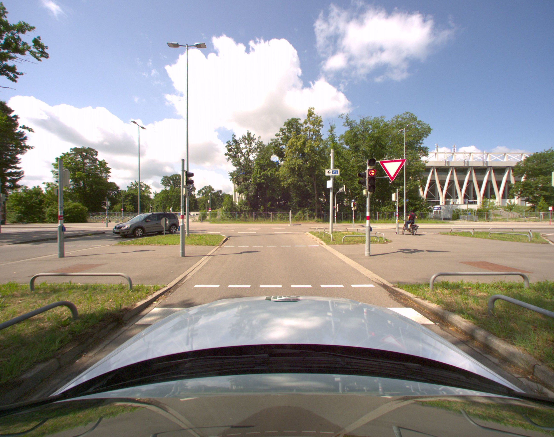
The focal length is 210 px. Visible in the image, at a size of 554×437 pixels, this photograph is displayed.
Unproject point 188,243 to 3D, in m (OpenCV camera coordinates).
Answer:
(-4.50, 1.22, 10.78)

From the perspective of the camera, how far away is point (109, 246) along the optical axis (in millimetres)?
10099

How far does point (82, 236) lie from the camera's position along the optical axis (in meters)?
14.7

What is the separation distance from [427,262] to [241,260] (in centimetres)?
598

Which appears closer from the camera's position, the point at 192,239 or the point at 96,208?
the point at 192,239

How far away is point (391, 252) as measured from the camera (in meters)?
8.00

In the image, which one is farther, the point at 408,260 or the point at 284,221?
the point at 284,221

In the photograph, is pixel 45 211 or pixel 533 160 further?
pixel 533 160

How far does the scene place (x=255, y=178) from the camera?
41.6 metres

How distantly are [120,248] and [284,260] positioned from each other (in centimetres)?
774

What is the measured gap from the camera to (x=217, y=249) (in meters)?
9.54

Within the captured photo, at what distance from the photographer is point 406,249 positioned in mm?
8801

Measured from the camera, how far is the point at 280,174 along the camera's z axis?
1655 inches

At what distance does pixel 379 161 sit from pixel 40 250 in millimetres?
14231

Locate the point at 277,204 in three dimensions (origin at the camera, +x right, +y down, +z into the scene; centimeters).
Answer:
(18, -299, 4584)

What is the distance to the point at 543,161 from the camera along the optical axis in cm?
5912

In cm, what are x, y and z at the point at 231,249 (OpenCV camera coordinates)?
(-205, 135, 948)

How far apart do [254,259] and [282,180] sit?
36.5m

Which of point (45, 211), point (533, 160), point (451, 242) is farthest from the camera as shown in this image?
point (533, 160)

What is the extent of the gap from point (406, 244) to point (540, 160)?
8258cm

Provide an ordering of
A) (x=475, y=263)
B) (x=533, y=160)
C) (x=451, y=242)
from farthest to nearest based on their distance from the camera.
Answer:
(x=533, y=160), (x=451, y=242), (x=475, y=263)

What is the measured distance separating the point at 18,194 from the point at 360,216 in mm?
63221

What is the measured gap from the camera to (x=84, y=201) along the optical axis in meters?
63.4
